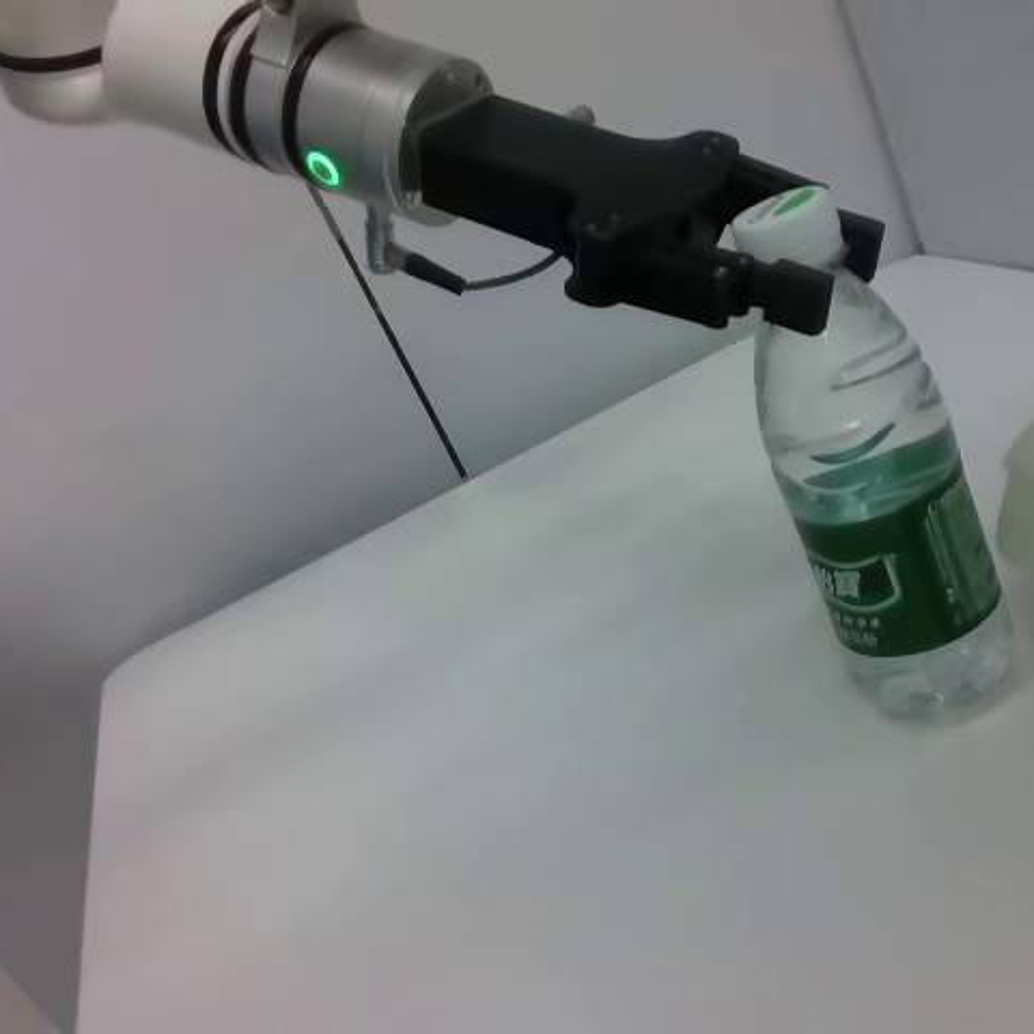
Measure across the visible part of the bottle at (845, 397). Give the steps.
True span ~ 17.8 cm
Opposite edges: (779, 197), (950, 710)
Span in the image = sqrt((950 - 779)**2 + (710 - 197)**2) = 541 px
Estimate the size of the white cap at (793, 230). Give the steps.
True span ~ 3.1 cm
Opposite edges: (738, 244), (838, 219)
Span in the image = sqrt((838 - 738)**2 + (244 - 219)**2) = 103 px
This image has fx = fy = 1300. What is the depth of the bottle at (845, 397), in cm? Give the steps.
Distance from the camera = focal length * true span / span in the image = 1300 * 17.8 / 541 = 42.8 cm
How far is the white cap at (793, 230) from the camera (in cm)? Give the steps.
Distance from the camera = focal length * true span / span in the image = 1300 * 3.1 / 103 = 39.1 cm
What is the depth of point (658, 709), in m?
0.52
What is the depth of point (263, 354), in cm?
80.9
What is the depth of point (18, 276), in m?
0.74
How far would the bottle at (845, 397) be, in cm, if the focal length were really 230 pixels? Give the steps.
Distance from the camera = focal length * true span / span in the image = 230 * 17.8 / 541 = 7.6 cm
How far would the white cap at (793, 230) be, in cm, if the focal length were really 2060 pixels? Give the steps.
Distance from the camera = focal length * true span / span in the image = 2060 * 3.1 / 103 = 62.0 cm
